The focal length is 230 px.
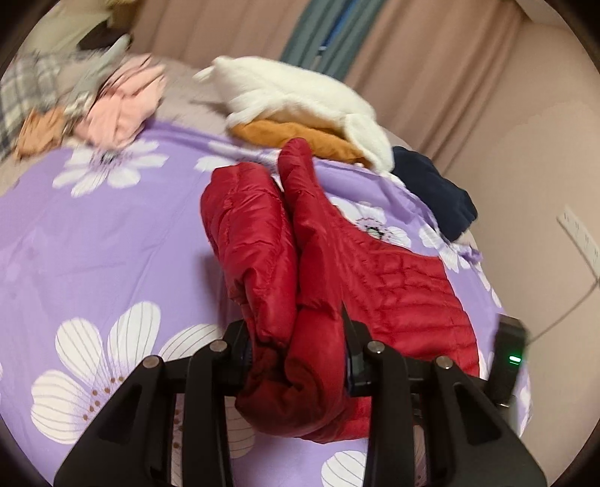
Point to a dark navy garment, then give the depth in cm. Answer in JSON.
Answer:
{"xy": [435, 190], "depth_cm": 57.7}

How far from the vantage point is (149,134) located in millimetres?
428

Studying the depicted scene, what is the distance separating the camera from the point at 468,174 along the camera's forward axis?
117.1cm

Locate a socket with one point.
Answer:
(577, 237)

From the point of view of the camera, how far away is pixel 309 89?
460 millimetres

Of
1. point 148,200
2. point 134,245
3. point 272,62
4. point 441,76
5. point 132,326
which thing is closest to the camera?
point 132,326

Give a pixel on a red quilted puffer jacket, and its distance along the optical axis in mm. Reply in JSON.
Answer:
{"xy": [394, 285], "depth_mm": 290}

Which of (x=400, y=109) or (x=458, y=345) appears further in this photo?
(x=400, y=109)

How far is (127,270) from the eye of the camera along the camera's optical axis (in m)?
0.22

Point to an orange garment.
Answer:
(300, 138)

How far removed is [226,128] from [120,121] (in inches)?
10.36

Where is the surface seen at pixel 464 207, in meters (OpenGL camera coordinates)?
(0.505, 0.122, -0.585)

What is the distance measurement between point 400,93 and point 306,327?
4.689ft

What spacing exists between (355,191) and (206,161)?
352 mm

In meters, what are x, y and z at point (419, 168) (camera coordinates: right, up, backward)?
(0.350, 0.231, -0.594)

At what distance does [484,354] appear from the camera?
1.128ft

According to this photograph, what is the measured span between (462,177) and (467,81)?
68.1cm

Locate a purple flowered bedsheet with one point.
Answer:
(93, 233)

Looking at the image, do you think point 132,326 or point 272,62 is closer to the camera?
point 132,326

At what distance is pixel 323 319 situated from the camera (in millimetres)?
84

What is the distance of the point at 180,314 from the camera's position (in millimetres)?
219

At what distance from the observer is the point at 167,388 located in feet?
0.20
